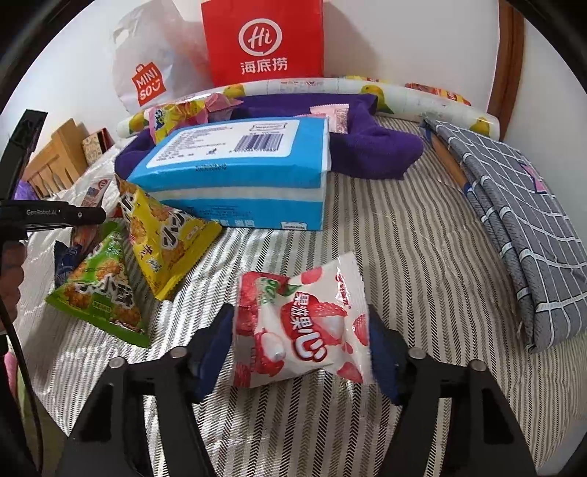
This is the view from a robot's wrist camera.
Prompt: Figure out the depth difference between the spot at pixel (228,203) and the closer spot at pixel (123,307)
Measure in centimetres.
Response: 4.5

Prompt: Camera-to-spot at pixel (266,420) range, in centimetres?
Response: 8.8

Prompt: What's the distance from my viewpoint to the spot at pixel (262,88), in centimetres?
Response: 31.9

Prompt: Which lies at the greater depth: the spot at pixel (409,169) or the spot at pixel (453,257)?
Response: spot at pixel (409,169)

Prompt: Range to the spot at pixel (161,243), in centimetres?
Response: 12.6

